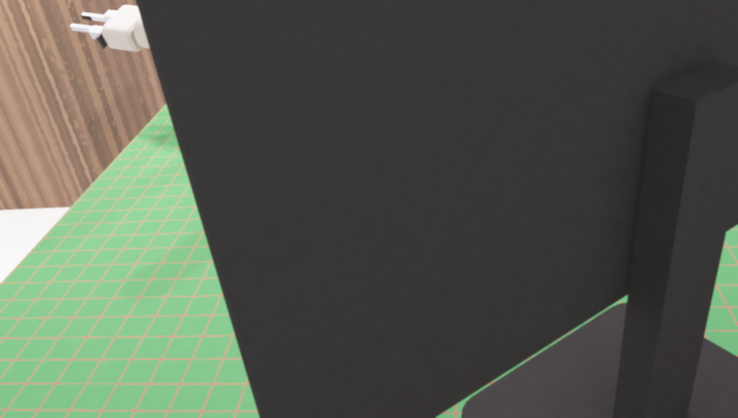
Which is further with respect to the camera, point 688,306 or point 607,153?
point 688,306

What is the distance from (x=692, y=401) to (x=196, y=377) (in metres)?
0.418

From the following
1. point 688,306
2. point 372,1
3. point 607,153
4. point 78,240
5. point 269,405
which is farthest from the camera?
point 78,240

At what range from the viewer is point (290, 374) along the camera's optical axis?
0.917ft

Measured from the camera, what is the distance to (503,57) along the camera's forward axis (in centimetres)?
27.5

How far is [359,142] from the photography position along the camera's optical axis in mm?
251

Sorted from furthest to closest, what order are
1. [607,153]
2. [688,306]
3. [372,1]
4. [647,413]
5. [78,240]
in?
[78,240] → [647,413] → [688,306] → [607,153] → [372,1]

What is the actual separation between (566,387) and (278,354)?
0.330 m

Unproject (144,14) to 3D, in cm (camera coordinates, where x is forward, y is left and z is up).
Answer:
(19.1, 6.6, 5.7)

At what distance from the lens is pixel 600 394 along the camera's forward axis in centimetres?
51.2

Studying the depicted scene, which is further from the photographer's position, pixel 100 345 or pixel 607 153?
pixel 100 345

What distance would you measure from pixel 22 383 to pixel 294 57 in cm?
54.0

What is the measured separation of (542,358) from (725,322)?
0.568 feet

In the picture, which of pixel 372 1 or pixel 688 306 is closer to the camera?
pixel 372 1

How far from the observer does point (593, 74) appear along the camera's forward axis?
313 millimetres

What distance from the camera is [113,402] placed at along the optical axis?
57.8 centimetres

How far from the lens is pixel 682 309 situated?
0.410m

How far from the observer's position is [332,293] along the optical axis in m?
0.274

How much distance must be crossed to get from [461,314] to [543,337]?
3.13 inches

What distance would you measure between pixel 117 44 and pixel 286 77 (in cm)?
100.6

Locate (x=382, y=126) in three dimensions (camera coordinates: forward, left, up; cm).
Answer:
(25.4, -0.5, 3.2)

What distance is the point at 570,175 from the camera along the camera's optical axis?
1.097ft

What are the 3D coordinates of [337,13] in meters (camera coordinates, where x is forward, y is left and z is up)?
(0.224, 0.011, 0.068)
